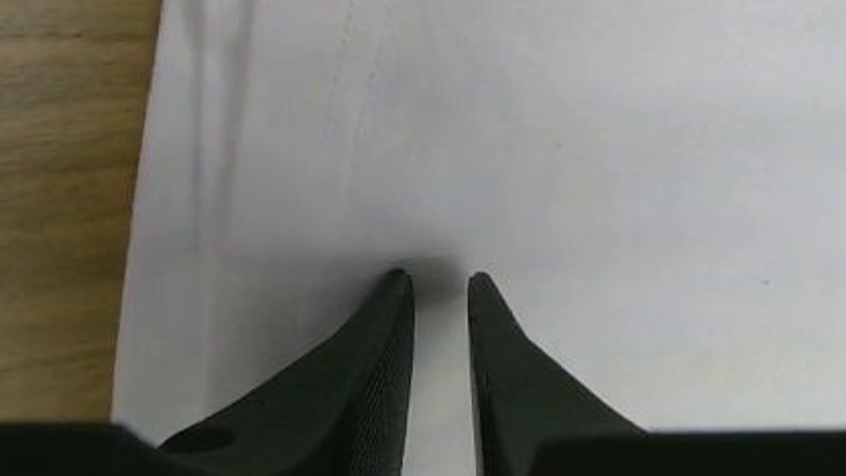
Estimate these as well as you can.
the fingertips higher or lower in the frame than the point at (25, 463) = higher
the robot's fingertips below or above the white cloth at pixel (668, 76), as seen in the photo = below
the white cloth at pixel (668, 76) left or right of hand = right
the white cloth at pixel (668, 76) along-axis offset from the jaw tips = 0.04 m
